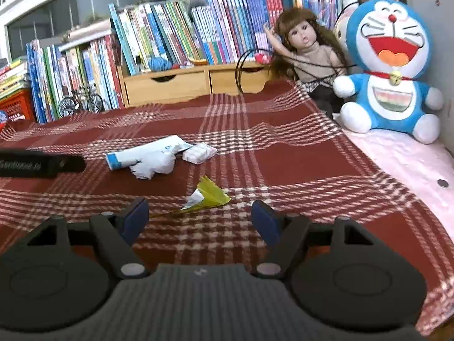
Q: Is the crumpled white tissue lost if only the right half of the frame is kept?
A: yes
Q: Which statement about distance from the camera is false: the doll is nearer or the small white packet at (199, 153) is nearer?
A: the doll is nearer
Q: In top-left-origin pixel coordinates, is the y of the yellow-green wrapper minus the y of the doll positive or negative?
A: positive
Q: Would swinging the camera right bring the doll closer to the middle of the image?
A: yes
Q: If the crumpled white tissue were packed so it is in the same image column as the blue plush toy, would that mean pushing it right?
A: yes
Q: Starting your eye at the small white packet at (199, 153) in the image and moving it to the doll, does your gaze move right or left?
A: right
